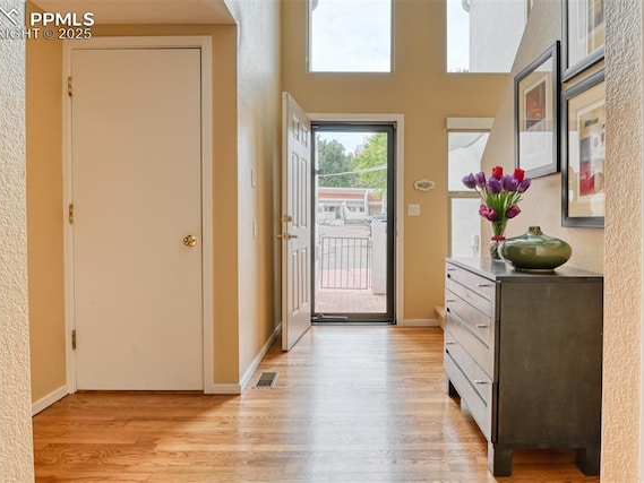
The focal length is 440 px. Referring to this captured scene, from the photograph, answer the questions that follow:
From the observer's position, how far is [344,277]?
5.55 m

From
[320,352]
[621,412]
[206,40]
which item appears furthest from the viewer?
[320,352]

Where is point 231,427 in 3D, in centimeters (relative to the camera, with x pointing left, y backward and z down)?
(45, -215, 92)

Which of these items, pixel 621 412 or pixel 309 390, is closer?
pixel 621 412

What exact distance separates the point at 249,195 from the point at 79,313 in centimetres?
126

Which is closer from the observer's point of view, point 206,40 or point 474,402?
point 474,402

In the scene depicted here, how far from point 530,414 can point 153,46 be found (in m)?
2.66

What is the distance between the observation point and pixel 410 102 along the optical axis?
4.29 meters

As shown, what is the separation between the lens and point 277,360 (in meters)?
3.22

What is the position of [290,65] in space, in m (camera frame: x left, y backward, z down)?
(0.31, -4.30, -1.74)

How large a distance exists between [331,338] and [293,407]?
57.6 inches

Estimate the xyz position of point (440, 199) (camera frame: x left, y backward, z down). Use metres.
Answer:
(-1.17, -4.30, -0.41)

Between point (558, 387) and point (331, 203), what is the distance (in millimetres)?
3171

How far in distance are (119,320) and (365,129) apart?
296 centimetres

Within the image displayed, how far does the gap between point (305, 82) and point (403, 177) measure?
4.43 ft

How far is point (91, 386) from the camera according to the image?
2.60m

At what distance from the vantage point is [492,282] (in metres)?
1.77

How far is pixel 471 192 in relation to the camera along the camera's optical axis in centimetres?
431

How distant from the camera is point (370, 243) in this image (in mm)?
5100

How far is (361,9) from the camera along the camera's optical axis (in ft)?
14.5

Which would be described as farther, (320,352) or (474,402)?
(320,352)

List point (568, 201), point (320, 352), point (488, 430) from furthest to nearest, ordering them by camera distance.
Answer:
point (320, 352), point (568, 201), point (488, 430)

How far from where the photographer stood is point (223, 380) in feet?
8.45
